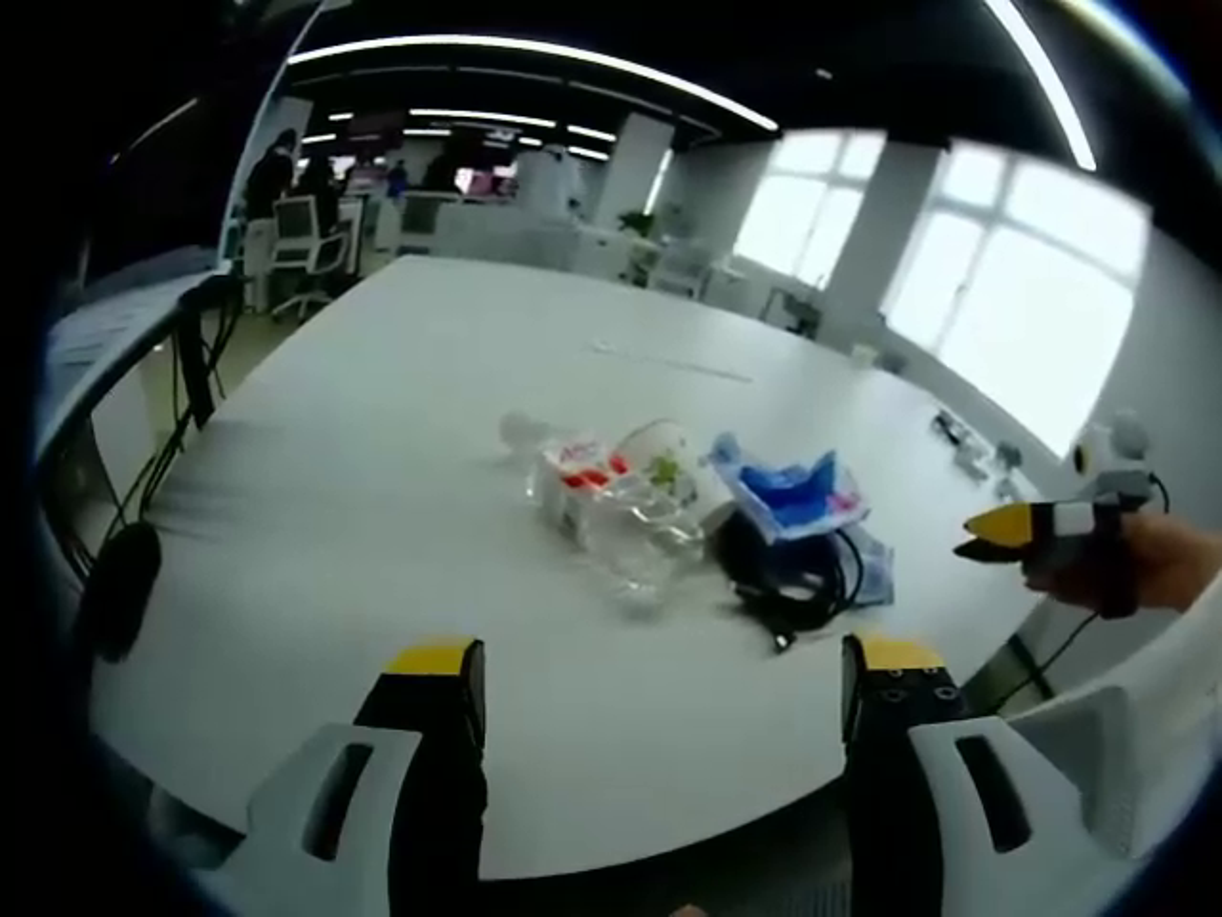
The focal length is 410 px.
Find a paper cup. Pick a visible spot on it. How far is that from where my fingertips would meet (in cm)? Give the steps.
Where the fingertips would meet: at (642, 627), depth ≈ 12.4 cm
Paper cup: at (659, 449), depth ≈ 28.6 cm
Forward = object depth - fingertip depth = 28.6 - 12.4 = 16.2 cm
Right of the fingertips ≈ 0.9 cm
Down from the fingertips ≈ -6.5 cm
Total distance = sqrt(forward^2 + right^2 + down^2) = sqrt(16.2^2 + 0.9^2 + (-6.5)^2) = 17.5 cm
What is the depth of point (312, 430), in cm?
25.9
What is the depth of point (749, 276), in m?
3.55
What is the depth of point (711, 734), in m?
0.18
